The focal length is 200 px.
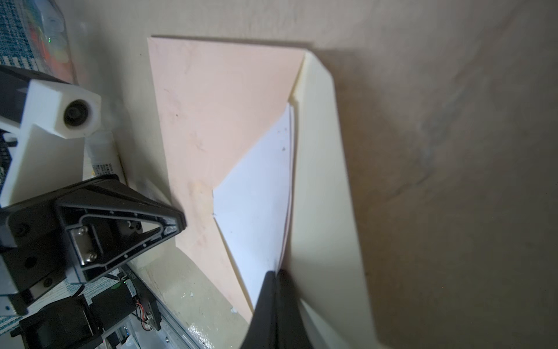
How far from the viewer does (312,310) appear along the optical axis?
94mm

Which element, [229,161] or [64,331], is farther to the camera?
[64,331]

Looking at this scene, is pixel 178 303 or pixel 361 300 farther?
pixel 178 303

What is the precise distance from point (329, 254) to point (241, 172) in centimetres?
5.2

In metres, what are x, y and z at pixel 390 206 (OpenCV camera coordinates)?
(0.036, 0.010, 0.062)

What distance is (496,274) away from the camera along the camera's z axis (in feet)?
0.167

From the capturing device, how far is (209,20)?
3.32 inches

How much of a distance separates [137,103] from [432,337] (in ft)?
0.693

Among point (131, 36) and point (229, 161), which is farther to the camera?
point (131, 36)

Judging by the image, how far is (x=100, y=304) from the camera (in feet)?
1.145

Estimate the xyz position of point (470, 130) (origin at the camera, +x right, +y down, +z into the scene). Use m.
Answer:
(0.046, -0.009, 0.046)

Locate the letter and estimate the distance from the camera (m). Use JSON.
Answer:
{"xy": [256, 193], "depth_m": 0.095}

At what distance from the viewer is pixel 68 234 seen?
0.139 meters

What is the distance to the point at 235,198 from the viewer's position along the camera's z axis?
0.350ft

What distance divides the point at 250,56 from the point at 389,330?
0.365 feet

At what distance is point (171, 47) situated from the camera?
0.105 meters

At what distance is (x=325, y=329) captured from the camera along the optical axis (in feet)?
0.303

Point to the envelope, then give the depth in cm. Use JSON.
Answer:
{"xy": [217, 115], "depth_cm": 9.5}

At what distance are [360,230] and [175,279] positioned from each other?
0.773ft
